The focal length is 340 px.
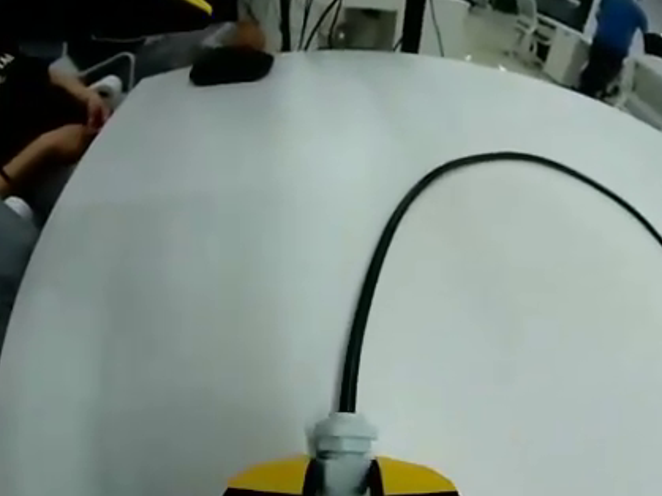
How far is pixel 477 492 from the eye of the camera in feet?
0.331

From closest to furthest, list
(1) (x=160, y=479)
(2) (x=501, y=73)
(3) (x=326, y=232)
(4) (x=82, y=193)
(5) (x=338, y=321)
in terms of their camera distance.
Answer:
1. (1) (x=160, y=479)
2. (5) (x=338, y=321)
3. (3) (x=326, y=232)
4. (4) (x=82, y=193)
5. (2) (x=501, y=73)

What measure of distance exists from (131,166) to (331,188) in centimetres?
16.9

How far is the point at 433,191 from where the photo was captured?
0.713 ft

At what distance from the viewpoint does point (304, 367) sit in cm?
13.8

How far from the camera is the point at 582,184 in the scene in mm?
250

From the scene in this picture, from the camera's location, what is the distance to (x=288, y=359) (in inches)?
5.52

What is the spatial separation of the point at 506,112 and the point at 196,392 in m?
0.391

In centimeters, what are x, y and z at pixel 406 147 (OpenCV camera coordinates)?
(5.9, -8.0, 25.1)

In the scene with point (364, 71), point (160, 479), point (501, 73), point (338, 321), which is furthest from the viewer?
point (501, 73)

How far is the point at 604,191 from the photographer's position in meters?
0.246

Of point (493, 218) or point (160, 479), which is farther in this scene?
point (493, 218)

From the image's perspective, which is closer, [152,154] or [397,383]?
[397,383]

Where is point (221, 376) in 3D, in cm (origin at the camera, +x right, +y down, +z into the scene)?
(-4.8, 5.5, 13.3)

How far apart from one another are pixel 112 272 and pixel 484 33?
5.118 m

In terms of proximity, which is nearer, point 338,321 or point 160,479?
point 160,479

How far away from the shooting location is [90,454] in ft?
0.336

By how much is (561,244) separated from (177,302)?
0.802 feet

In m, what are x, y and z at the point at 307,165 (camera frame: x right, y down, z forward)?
(-0.016, -0.059, 0.231)

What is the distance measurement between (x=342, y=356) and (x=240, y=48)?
36.9 cm

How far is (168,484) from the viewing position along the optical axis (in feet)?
0.328

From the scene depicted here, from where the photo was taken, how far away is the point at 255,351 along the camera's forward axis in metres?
0.142

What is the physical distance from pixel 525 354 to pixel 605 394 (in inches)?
2.43
